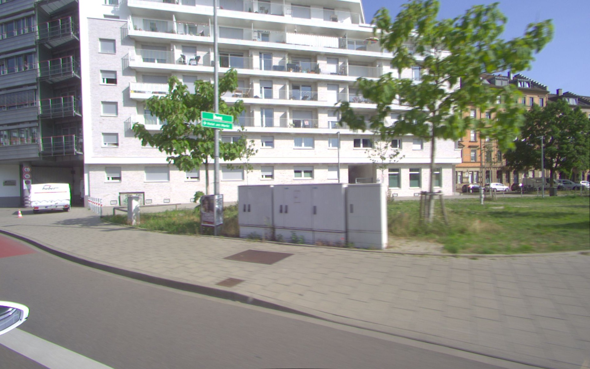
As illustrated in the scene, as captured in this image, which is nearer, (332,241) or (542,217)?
(332,241)

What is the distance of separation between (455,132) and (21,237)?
14313 millimetres

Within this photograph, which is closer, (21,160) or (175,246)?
(175,246)

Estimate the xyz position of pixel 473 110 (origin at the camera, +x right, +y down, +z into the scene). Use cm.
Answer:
(485, -208, 821)

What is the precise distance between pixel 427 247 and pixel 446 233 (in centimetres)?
156

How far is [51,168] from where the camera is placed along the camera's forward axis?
3443cm

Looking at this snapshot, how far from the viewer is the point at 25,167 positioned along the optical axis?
28.8m

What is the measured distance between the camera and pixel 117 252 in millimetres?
7147

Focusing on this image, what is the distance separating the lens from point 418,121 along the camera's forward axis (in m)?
6.97

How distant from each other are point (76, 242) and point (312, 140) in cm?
2606

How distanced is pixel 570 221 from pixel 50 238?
16975mm

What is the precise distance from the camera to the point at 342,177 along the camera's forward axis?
1321 inches

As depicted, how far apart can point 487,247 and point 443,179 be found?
1315 inches

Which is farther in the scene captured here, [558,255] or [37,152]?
[37,152]

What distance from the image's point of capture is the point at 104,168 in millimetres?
28265

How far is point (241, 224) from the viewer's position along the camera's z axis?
8.38 meters

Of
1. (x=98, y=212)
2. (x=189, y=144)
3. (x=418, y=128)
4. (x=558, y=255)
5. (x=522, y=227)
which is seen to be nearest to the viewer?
(x=558, y=255)

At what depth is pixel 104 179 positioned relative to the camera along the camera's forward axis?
92.8 ft

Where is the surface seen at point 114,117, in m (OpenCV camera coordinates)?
(-16.77, -6.45, 27.96)

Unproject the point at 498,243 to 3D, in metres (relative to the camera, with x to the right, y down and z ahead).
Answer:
(4.51, 1.14, 6.68)

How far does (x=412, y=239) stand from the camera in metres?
7.41

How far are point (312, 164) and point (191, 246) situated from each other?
25954 millimetres

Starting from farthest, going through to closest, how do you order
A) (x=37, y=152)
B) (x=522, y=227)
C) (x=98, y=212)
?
(x=37, y=152) > (x=98, y=212) > (x=522, y=227)
